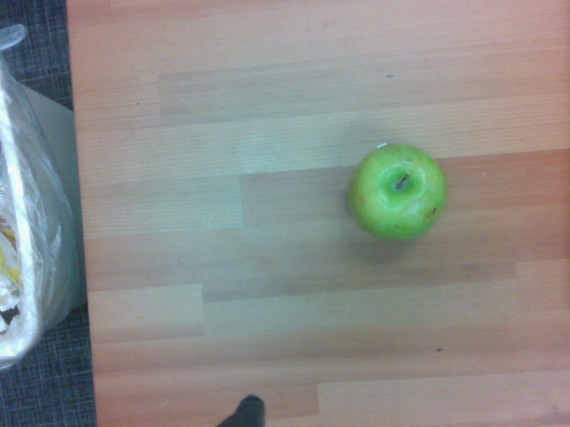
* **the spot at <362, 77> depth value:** 42.8 cm
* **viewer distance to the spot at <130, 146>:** 43.6 cm
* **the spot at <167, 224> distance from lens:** 43.3 cm
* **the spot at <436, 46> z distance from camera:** 42.6 cm
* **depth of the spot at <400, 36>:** 42.7 cm
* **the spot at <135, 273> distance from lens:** 43.4 cm
